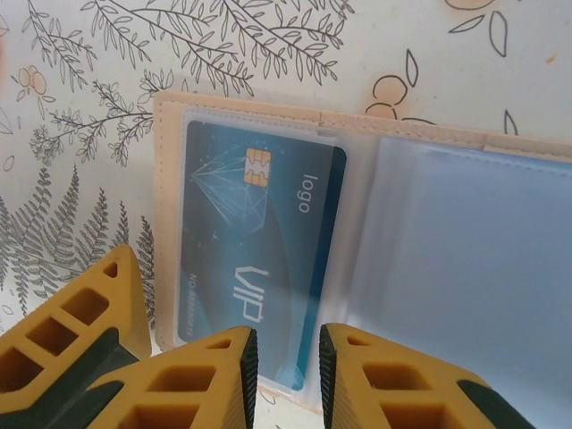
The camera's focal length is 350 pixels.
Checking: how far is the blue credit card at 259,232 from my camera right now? approximately 116 mm
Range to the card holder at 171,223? approximately 136 mm
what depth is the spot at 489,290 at approximately 95 mm
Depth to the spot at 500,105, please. approximately 87 mm
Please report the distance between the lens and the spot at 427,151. approximately 95 mm
